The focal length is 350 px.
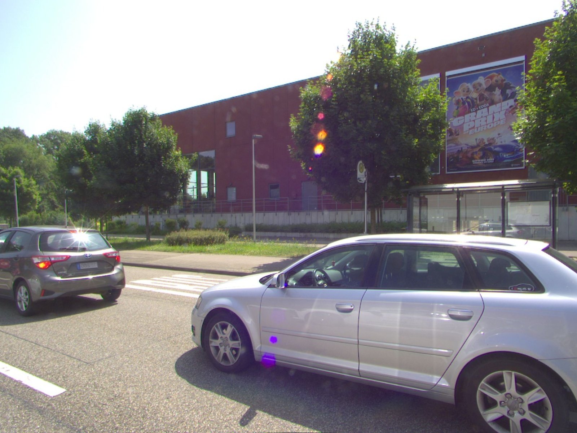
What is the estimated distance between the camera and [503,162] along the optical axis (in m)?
21.4

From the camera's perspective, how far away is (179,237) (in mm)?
19246

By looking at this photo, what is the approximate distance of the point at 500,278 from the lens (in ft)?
8.92

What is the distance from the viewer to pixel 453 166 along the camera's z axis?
22.9 metres

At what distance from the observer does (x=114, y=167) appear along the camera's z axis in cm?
2201

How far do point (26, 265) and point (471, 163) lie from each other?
23190 mm

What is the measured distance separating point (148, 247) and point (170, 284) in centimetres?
1031

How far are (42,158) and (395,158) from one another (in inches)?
3468

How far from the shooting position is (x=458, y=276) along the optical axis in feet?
10.6

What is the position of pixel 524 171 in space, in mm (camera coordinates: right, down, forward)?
(13994, -2543, 20812)

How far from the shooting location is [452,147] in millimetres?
22891

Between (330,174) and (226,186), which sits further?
(226,186)

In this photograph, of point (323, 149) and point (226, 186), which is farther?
point (226, 186)

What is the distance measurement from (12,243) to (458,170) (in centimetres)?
2296

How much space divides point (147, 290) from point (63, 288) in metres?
2.50

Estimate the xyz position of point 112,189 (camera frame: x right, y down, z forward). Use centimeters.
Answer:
(-1036, -149, 2106)

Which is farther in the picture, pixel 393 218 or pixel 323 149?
pixel 393 218

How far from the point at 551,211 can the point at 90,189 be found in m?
25.3

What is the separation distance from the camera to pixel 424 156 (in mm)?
12301

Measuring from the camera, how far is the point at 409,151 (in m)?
12.0

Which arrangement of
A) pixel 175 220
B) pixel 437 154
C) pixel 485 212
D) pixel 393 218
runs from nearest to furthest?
pixel 437 154 → pixel 485 212 → pixel 393 218 → pixel 175 220

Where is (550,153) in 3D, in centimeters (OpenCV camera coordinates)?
(719, -166, 963)

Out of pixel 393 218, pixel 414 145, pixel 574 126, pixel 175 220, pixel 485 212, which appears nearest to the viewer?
pixel 574 126
